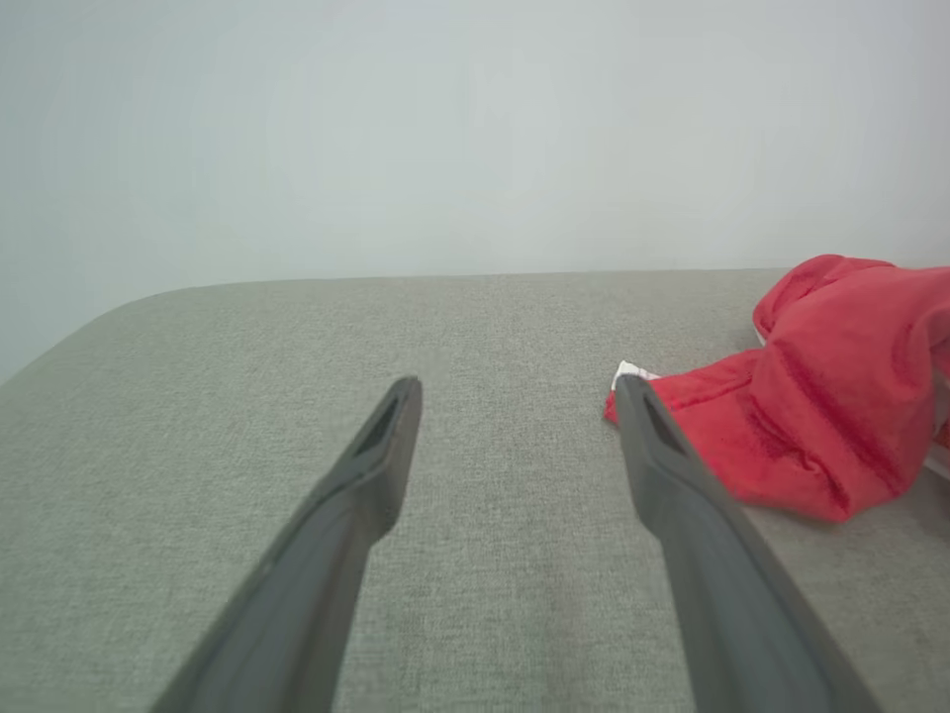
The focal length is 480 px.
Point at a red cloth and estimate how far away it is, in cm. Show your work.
Location: (805, 414)
Opposite edges: (864, 508), (922, 270)
Span in the image = sqrt((922 - 864)**2 + (508 - 270)**2) = 245 px
Physical span ~ 10.0 cm
Depth = focal length * physical span / span in the image = 480 * 10.0 / 245 = 19.6 cm
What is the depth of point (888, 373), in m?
0.19
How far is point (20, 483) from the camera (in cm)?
22.7
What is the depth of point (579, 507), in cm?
20.8
